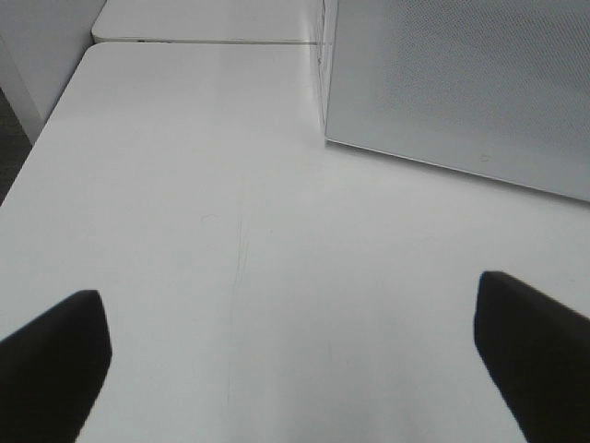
[request] Please tell me the depth of pixel [333, 218] as seen from the camera. [cm] A rough figure will do. Just the number.
[reply] 48
[request] Estimate depth: pixel [421, 337]. [cm] A rough figure will do. Just the number.
[reply] 39
[request] So how far is pixel [279, 208] from the table near [230, 184] in cm? A rough figure will do. Just the number.
[reply] 7
